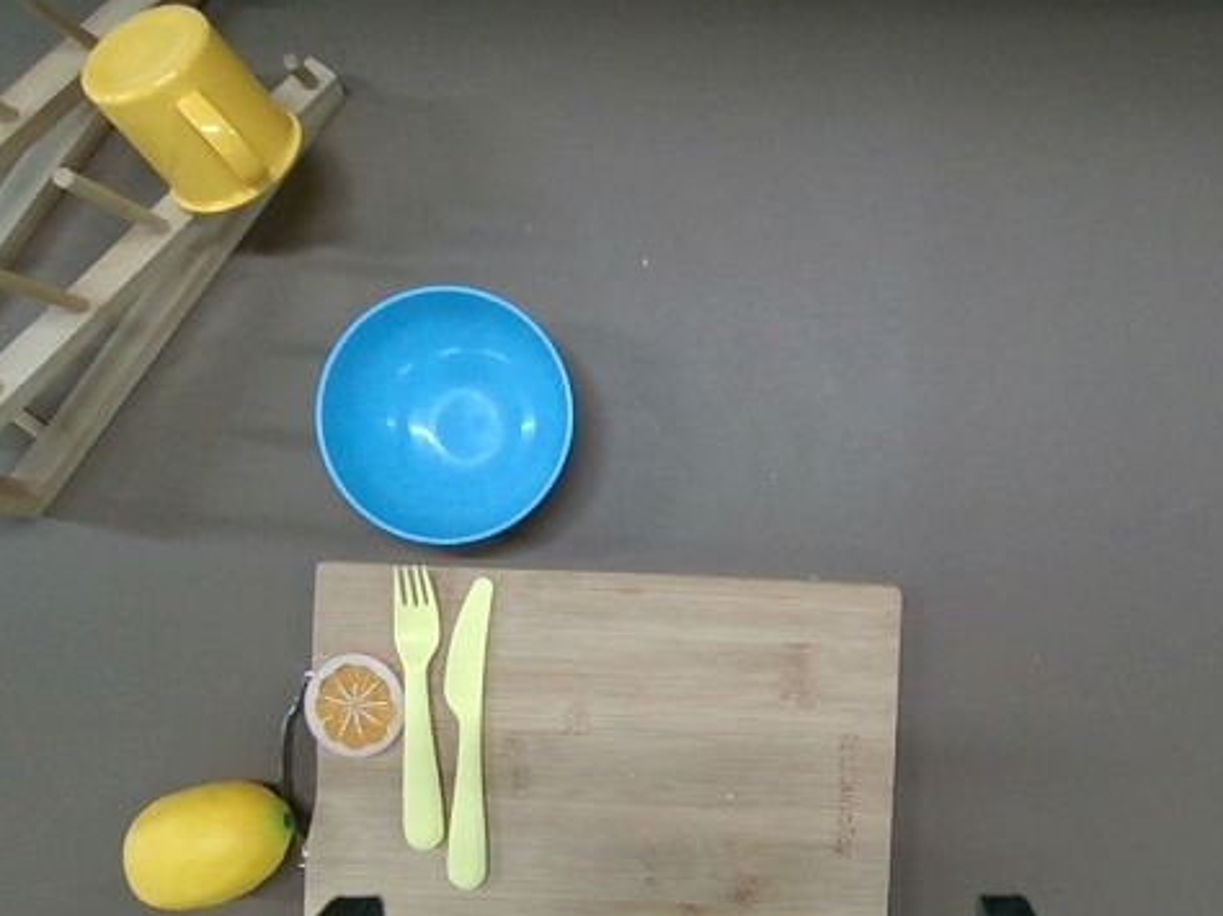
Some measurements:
Operator: Is the orange @ <357, 697> too wide for a parallel gripper with a 0.09 metres stroke?
(a) No
(b) Yes
Robot: a
Operator: In this wrist photo, which way must the orange @ <357, 697> be shifted sideways to sit at the horizontal centre?
(a) right
(b) left
Robot: a
Operator: Quick one: in the image, is the orange @ <357, 697> right of the cutting board @ <690, 728> or left of it?
(a) right
(b) left
Robot: b
